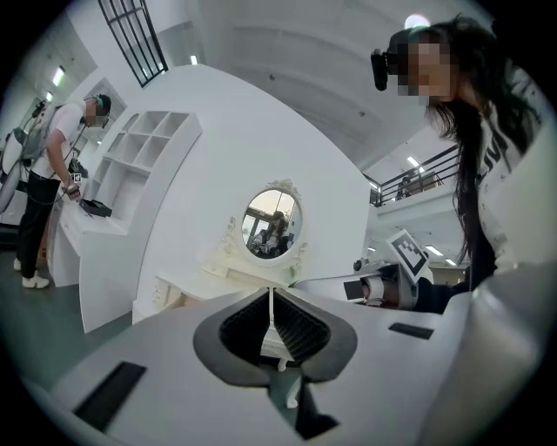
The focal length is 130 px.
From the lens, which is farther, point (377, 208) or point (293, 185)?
point (377, 208)

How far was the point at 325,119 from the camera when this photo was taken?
11.506ft

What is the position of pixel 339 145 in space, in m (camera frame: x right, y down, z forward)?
(2.293, -2.793, 4.111)

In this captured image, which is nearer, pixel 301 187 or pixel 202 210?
pixel 202 210

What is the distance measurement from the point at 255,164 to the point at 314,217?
67.0 cm

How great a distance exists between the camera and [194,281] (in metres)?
0.738

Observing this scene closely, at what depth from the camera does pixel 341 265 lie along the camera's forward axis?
1.034 meters

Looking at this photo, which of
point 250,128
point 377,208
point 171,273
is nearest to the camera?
point 171,273

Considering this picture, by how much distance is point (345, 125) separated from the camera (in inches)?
134.22

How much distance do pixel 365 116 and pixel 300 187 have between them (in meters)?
4.152

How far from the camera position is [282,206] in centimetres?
102.5

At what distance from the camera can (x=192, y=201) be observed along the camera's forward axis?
37.27 inches

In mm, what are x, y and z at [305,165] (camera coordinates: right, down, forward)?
(265, -516, 1123)

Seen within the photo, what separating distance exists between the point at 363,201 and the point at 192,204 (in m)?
1.567

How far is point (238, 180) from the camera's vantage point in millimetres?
1014

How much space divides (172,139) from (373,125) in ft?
16.154

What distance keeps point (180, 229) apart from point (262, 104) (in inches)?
60.14

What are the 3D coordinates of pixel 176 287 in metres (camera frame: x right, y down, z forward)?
(-0.445, 0.290, 0.464)

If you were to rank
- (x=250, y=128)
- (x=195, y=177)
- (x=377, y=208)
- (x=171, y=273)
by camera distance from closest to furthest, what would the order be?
(x=171, y=273)
(x=195, y=177)
(x=250, y=128)
(x=377, y=208)

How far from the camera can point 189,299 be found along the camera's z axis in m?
0.515

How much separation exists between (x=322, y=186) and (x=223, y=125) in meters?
1.148

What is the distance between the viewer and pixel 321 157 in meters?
1.171
